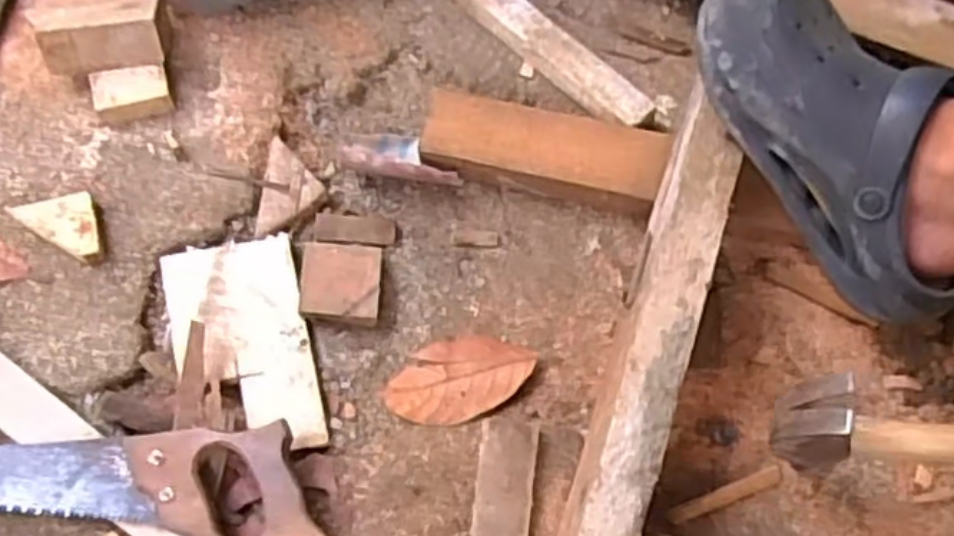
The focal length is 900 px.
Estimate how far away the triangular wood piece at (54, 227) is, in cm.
70.9
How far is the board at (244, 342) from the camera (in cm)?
69.0
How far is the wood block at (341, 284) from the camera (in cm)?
70.5
